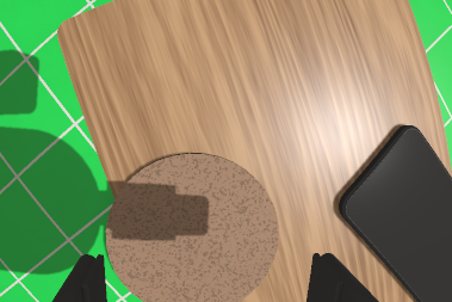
In end-effector coordinates, the vertical delta from the gripper's pointing axis to the point at (446, 182) is 0.7in up.
In its own frame, the gripper should go toward the point at (308, 204) by 2.4in right and 0.2in up.
Ignoring sideways offset, the coaster at (192, 234) is ahead of the fingertips along the gripper's axis by 2.8in.
Moving straight along its axis, the tool tip reaches the level of the phone at (419, 222) after 2.7in.
